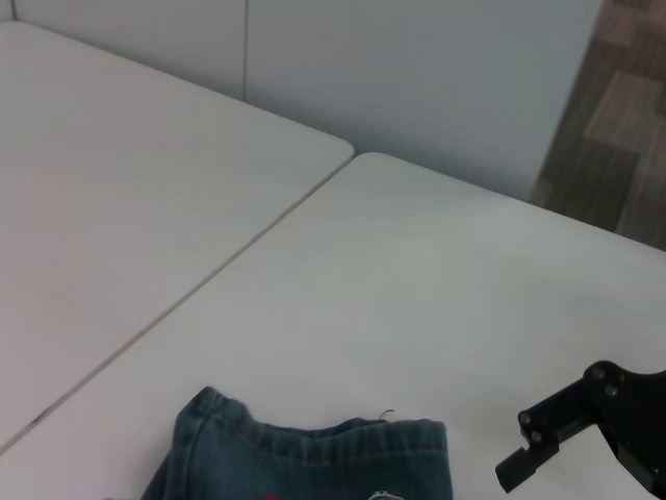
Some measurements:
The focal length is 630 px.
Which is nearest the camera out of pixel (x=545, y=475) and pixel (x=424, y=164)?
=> Pixel (x=545, y=475)
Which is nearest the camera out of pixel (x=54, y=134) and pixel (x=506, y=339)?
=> Pixel (x=506, y=339)
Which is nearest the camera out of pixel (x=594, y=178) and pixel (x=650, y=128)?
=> Pixel (x=594, y=178)
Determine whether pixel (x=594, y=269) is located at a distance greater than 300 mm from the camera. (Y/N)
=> Y
